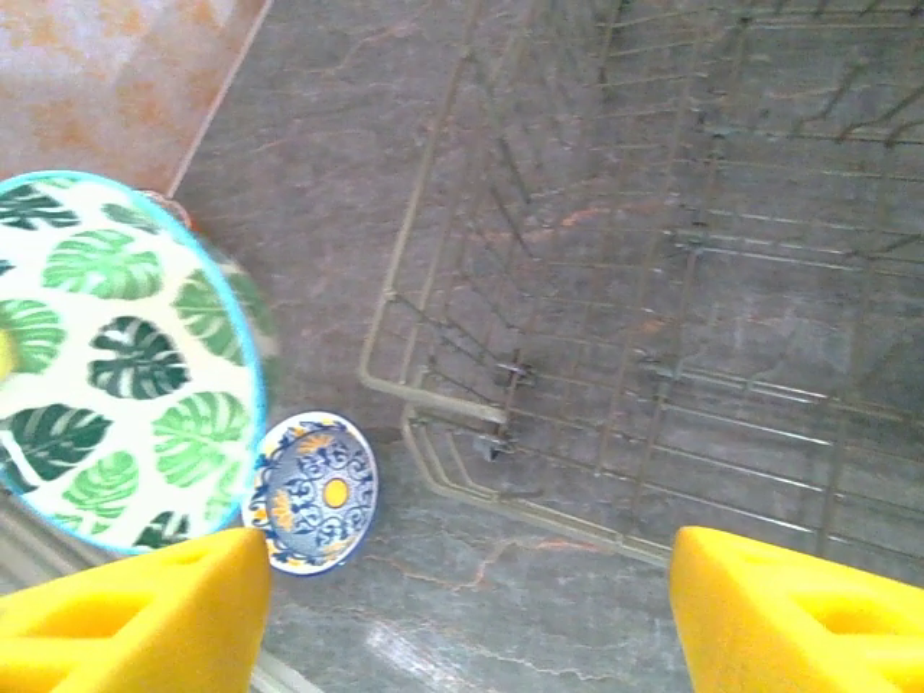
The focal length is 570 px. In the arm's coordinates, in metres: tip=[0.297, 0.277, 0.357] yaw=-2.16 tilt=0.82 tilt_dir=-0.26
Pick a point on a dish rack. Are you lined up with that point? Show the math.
Dish rack: pixel (646, 328)
Where the gripper would land if lowered straight down: (627, 528)
Error right in the picture ≈ 0.026 m
Error up in the picture ≈ 0.146 m
Picture right, in the arm's axes = (cos(yaw), sin(yaw)) = (cos(-2.16), sin(-2.16)) = (-0.556, -0.831)
Picture up, in the arm's axes = (-sin(yaw), cos(yaw)) = (0.831, -0.556)
Move = error right × picture right + error up × picture up = 0.026 × (-0.556, -0.831) + 0.146 × (0.831, -0.556) = (0.107, -0.103) m
Target = tip + move = (0.297, 0.277) + (0.107, -0.103) = (0.404, 0.174) m
Length of the move = √(0.107² + (-0.103)²) = 0.149 m
Lined up (within 0.02 m)? 0.149 ≥ 0.02, so no
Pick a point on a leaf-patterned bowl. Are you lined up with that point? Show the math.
Leaf-patterned bowl: pixel (133, 397)
Where the gripper would land if lowered straight down: (627, 528)
Error right in the picture ≈ -0.161 m
Error up in the picture ≈ 0.051 m
Picture right, in the arm's axes = (cos(yaw), sin(yaw)) = (cos(-2.16), sin(-2.16)) = (-0.556, -0.831)
Picture up, in the arm's axes = (-sin(yaw), cos(yaw)) = (0.831, -0.556)
Move = error right × picture right + error up × picture up = -0.161 × (-0.556, -0.831) + 0.051 × (0.831, -0.556) = (0.132, 0.105) m
Target = tip + move = (0.297, 0.277) + (0.132, 0.105) = (0.429, 0.382) m
Length of the move = √(0.132² + 0.105²) = 0.169 m
Lined up (within 0.02 m)? 0.169 ≥ 0.02, so no
